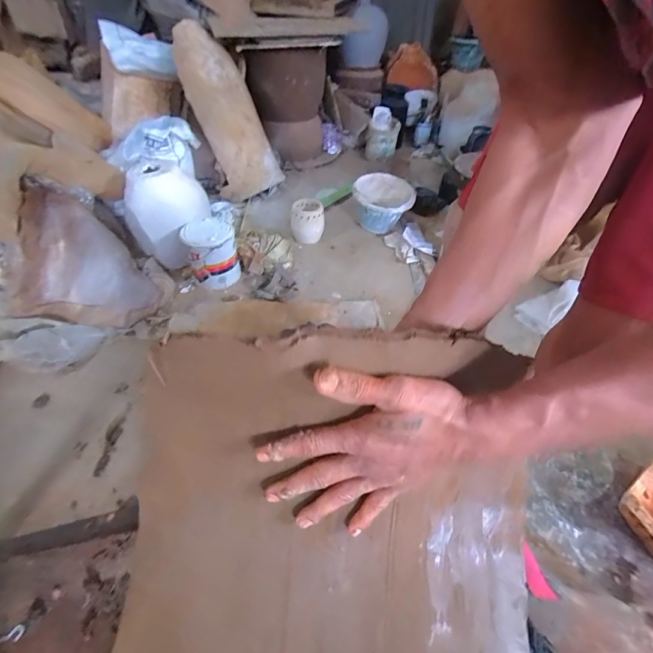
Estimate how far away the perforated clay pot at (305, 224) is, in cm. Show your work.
Opposite edges: (306, 198), (306, 244)
Physical size ≈ 19.8 cm
Size in pixels = 244 − 198 = 46 px
Focal length ≈ 360 px
Distance = focal length × physical size / size in pixels = 360 × 19.8 / 46 = 155.0 cm
